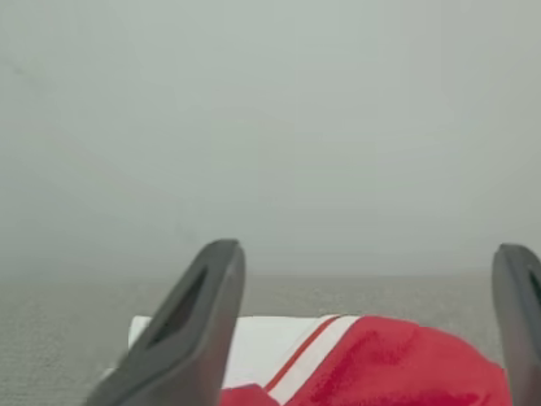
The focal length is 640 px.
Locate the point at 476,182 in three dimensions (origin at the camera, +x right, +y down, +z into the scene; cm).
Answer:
(21.7, -2.1, 65.3)

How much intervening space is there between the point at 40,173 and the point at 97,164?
0.197ft

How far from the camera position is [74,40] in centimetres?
62.7

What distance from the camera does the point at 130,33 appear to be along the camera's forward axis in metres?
0.617

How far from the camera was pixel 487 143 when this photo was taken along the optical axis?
2.068ft

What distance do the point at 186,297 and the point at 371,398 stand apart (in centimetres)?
19.9

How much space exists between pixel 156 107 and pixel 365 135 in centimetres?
20.8

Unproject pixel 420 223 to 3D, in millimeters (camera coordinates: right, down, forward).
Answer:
(163, 24, 684)

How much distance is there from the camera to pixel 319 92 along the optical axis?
625 millimetres

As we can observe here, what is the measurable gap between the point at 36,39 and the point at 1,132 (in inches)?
4.21

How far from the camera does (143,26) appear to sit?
0.613 metres

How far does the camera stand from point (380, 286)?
0.435 meters

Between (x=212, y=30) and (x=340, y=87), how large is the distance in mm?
132

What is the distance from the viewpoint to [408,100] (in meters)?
0.618

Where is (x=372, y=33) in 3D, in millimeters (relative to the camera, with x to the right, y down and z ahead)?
(96, -161, 592)

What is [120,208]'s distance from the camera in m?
0.706

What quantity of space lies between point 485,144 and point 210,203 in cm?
29.4

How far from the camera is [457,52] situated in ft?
1.938
